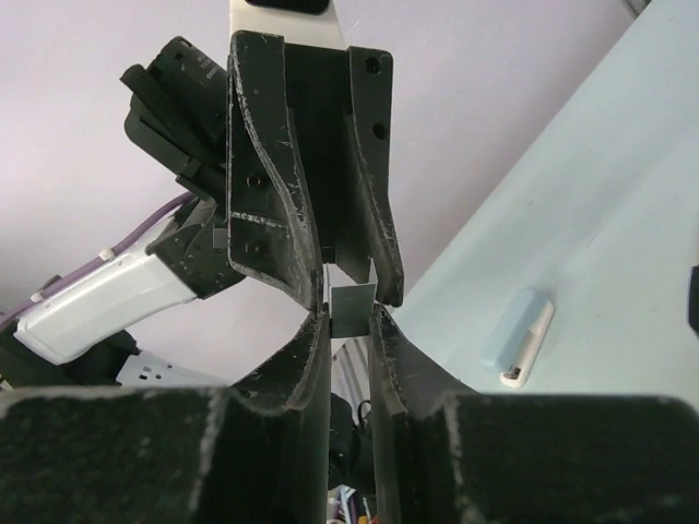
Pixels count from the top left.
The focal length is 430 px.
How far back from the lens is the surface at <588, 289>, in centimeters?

Approximately 46 centimeters.

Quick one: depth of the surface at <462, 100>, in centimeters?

About 71 centimeters.

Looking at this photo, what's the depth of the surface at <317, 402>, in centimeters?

Approximately 8 centimeters.

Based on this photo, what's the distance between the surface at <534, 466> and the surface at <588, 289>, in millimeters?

Looks like 495 millimeters.

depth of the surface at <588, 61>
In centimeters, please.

Close to 74 centimeters.

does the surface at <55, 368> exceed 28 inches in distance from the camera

No

